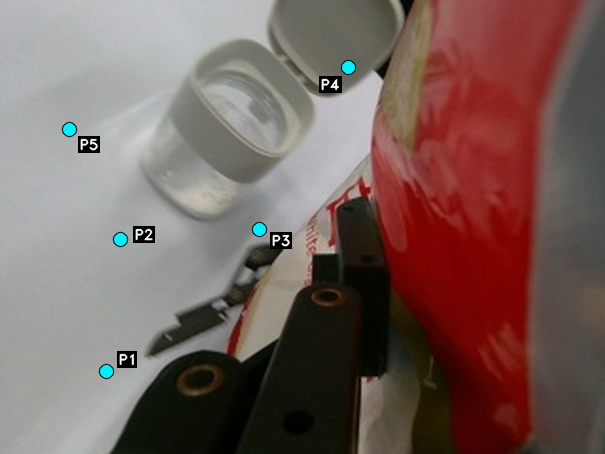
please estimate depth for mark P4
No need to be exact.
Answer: 26 centimeters
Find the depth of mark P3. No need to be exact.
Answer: 34 centimeters
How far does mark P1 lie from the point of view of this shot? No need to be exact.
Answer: 24 centimeters
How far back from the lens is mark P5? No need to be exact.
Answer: 28 centimeters
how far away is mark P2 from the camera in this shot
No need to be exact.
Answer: 28 centimeters
